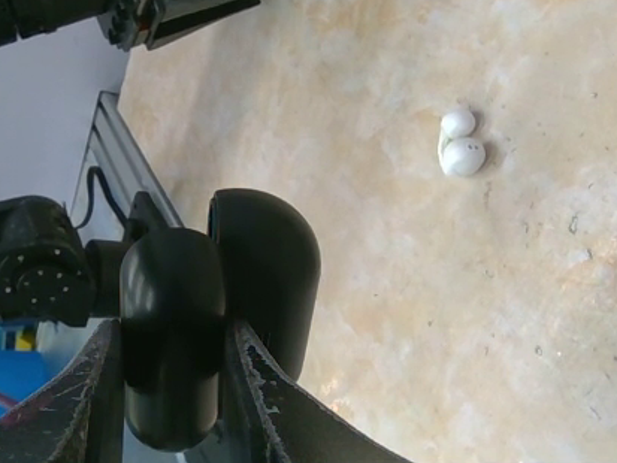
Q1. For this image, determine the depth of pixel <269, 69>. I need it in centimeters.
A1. It's 42.0 cm away.

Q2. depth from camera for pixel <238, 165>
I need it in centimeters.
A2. 44.6 cm from the camera.

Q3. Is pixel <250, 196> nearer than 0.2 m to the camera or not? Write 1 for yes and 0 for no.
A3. 1

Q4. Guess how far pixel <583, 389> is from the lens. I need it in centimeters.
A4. I'd say 23.4 cm.

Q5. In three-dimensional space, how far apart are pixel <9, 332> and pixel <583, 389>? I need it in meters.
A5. Somewhere around 0.860 m.

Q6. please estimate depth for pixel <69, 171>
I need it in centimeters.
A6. That's 76.0 cm.

